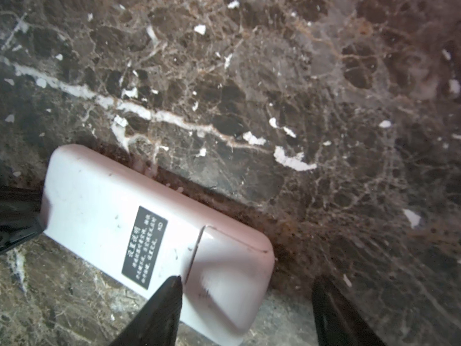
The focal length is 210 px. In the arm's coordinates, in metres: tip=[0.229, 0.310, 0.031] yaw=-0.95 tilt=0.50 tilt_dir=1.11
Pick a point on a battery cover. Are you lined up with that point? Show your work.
Battery cover: at (230, 265)
Where the gripper would land: (243, 287)
Gap right in the image ≈ -0.005 m
Gap up in the image ≈ 0.010 m
Image right, in the arm's axes = (cos(yaw), sin(yaw)) = (cos(-0.95), sin(-0.95)) = (0.582, -0.813)
Image up, in the arm's axes = (-sin(yaw), cos(yaw)) = (0.813, 0.582)
Move = gap right × image right + gap up × image up = -0.005 × (0.582, -0.813) + 0.010 × (0.813, 0.582) = (0.005, 0.010) m
New position = tip + move = (0.229, 0.310) + (0.005, 0.010) = (0.234, 0.320) m
Distance to move = √(0.005² + 0.010²) = 0.011 m
Lined up (within 0.02 m)? 0.011 < 0.02, so yes
